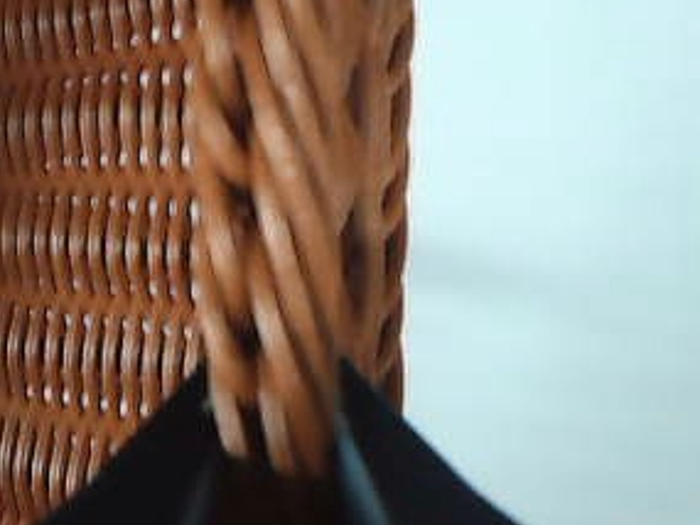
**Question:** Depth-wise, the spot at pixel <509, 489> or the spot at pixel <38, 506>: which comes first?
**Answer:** the spot at pixel <38, 506>

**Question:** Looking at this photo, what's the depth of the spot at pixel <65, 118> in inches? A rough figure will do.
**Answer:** 8 inches

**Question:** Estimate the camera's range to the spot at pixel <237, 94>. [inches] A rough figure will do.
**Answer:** 4 inches

